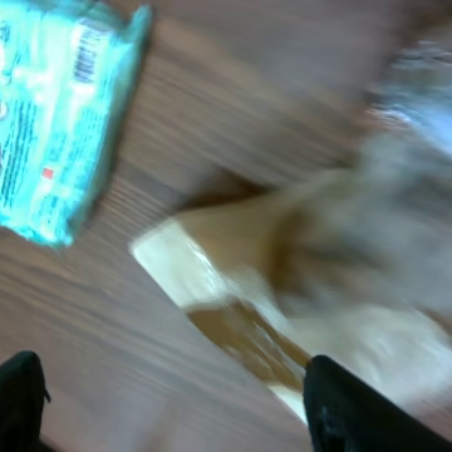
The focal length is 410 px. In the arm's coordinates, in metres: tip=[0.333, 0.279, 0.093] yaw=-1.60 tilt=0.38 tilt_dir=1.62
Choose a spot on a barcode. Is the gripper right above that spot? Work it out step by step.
Barcode: pixel (93, 35)
Spot straight below the gripper: (265, 208)
Error right in the picture ≈ -0.070 m
Error up in the picture ≈ 0.069 m
Picture right, in the arm's axes = (cos(yaw), sin(yaw)) = (cos(-1.60), sin(-1.60)) = (-0.029, -1.000)
Picture up, in the arm's axes = (-sin(yaw), cos(yaw)) = (1.000, -0.029)
Move = error right × picture right + error up × picture up = -0.070 × (-0.029, -1.000) + 0.069 × (1.000, -0.029) = (0.071, 0.068) m
New position = tip + move = (0.333, 0.279) + (0.071, 0.068) = (0.404, 0.347) m
Distance to move = √(0.071² + 0.068²) = 0.098 m
Lined up (within 0.02 m)? 0.098 ≥ 0.02, so no
